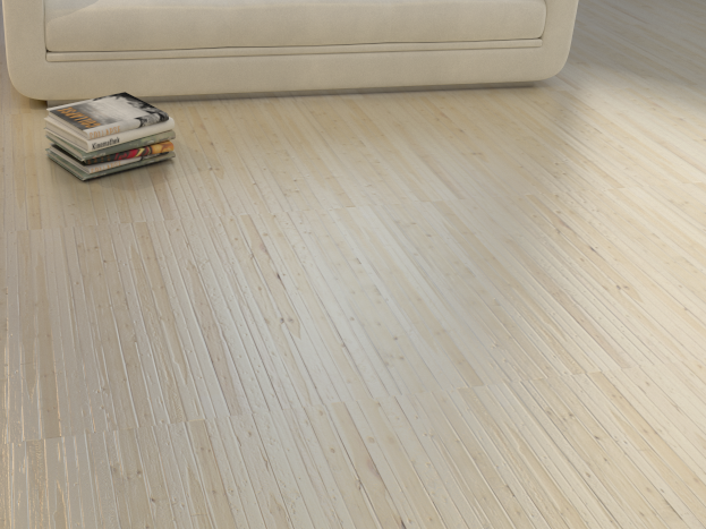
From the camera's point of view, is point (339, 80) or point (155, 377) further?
point (339, 80)

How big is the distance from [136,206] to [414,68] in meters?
1.43

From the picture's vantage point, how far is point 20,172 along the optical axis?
9.80 feet

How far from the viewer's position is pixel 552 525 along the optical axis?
1859 mm

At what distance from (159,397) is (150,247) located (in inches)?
25.9

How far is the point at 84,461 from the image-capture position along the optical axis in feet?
6.20

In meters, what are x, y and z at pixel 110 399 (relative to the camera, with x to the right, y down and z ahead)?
(-0.50, 0.28, 2.06)

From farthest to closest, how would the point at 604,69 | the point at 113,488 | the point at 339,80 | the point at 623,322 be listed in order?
the point at 604,69 > the point at 339,80 > the point at 623,322 > the point at 113,488

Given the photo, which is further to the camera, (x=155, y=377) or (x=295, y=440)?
(x=155, y=377)

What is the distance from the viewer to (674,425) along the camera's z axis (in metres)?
2.15

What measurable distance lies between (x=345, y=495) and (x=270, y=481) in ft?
0.46

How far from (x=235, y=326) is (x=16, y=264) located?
0.62m

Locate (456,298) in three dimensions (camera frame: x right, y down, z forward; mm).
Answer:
(256, 83, 2537)

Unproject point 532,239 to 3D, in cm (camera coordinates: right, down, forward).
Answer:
(50, -7, 286)

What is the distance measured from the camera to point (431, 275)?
2629 millimetres

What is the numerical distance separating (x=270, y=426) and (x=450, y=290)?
73cm

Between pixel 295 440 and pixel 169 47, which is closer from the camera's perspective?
pixel 295 440

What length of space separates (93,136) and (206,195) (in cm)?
38

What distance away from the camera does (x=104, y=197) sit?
9.45 ft

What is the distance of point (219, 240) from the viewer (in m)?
2.70

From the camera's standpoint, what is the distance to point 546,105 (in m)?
3.88

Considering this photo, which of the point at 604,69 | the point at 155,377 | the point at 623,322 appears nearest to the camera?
the point at 155,377

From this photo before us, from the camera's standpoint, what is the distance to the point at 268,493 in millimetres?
1860
